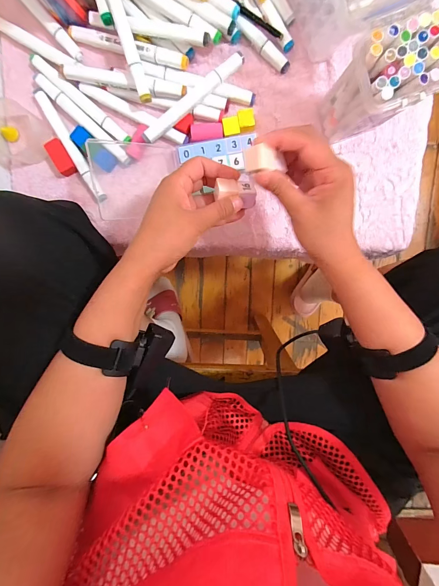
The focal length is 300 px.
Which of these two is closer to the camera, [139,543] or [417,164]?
[139,543]

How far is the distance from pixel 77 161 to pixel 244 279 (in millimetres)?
598

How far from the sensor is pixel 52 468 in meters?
0.259

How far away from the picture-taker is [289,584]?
0.544 feet

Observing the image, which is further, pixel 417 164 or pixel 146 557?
pixel 417 164

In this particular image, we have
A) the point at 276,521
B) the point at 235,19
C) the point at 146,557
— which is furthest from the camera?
the point at 235,19

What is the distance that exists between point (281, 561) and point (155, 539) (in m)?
0.119

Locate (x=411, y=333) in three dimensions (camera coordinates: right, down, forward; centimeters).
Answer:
(18.6, 3.9, 28.6)

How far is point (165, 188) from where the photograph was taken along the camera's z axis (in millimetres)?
282

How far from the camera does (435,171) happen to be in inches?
33.14

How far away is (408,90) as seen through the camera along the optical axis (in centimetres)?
26.5

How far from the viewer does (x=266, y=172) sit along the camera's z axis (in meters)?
0.267

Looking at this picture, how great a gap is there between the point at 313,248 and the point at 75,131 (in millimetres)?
336

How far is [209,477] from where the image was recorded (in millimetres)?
254

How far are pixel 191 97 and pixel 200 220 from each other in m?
0.188

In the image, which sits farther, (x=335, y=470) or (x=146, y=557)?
(x=335, y=470)

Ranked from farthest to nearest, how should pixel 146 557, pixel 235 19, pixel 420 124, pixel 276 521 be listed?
pixel 420 124 > pixel 235 19 > pixel 146 557 > pixel 276 521

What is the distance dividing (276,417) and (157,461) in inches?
6.72

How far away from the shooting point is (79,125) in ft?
1.250

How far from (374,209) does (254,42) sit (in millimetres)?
259

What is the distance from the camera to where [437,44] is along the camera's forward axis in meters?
0.251

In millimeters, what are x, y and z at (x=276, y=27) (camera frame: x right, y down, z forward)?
(70, -322, 358)

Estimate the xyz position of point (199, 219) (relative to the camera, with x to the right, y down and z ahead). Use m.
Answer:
(-0.020, -0.071, 0.286)
